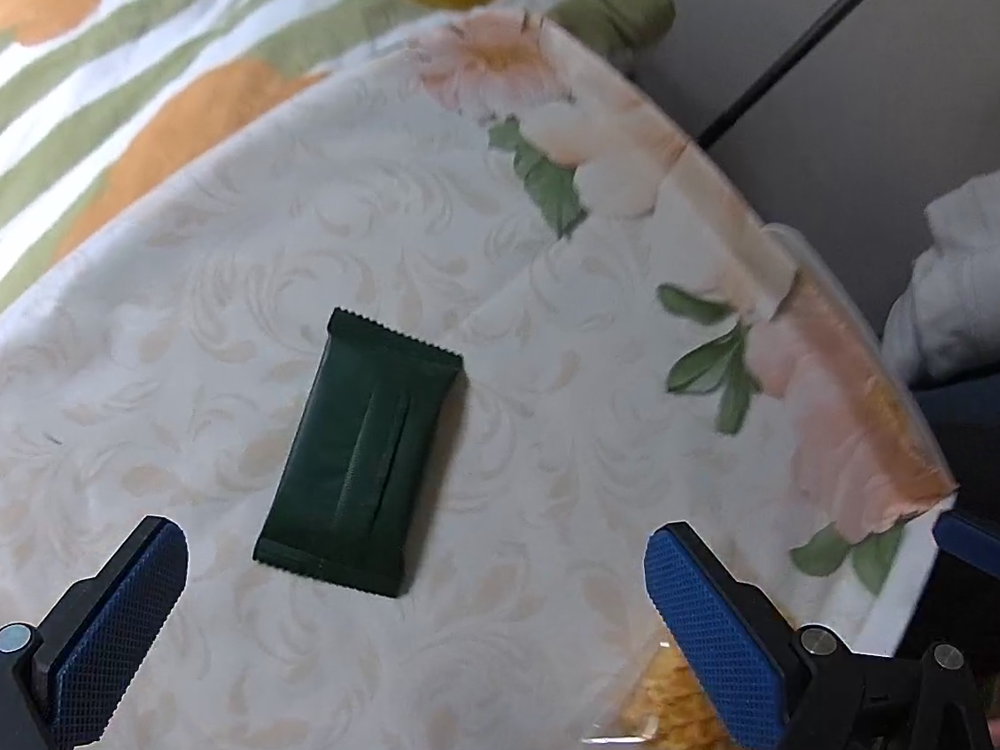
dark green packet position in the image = (360, 452)
